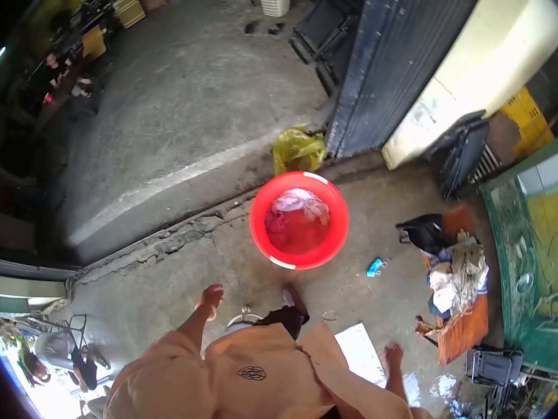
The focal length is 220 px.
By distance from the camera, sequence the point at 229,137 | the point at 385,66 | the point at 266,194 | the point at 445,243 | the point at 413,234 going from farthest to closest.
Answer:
the point at 229,137 > the point at 266,194 > the point at 413,234 > the point at 445,243 > the point at 385,66

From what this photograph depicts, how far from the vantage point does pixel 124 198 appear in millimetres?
1237

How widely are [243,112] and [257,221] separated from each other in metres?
0.76

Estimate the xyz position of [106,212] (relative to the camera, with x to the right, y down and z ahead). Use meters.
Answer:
(-1.275, 0.029, 1.203)

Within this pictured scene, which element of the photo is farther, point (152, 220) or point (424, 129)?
point (152, 220)

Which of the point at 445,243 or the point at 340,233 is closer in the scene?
the point at 445,243

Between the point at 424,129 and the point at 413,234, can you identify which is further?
the point at 413,234

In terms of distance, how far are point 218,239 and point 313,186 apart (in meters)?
0.65

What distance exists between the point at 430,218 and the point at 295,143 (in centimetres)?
88.8

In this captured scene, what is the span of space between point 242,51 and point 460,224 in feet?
6.45

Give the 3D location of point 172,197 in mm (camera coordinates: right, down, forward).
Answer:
(-717, -79, 1315)

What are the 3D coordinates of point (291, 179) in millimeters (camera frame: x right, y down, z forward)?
(70, -173, 1228)

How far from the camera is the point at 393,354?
53.7 centimetres

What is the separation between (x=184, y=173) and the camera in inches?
51.05

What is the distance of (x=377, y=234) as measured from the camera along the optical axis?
4.158ft

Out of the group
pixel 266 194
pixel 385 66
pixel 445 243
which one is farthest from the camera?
pixel 266 194

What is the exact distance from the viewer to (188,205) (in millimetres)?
1326

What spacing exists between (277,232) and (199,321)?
803 mm

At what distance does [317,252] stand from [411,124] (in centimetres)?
84.3

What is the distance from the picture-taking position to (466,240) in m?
0.80

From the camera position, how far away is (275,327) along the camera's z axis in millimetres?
494

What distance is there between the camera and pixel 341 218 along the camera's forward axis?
110.2 centimetres

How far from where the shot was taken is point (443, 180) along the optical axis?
114.5 cm
